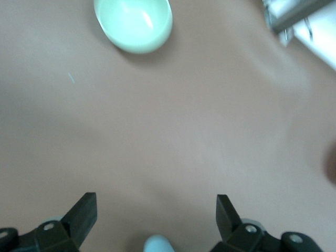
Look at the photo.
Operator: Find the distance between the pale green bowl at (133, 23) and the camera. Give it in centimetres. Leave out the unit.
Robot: 40.9
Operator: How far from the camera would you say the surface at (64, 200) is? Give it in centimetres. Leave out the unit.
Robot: 40.7
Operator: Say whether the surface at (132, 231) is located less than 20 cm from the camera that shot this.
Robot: No
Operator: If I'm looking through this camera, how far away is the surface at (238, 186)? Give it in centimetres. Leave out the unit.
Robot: 47.6
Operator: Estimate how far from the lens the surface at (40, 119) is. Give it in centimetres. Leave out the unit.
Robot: 39.3
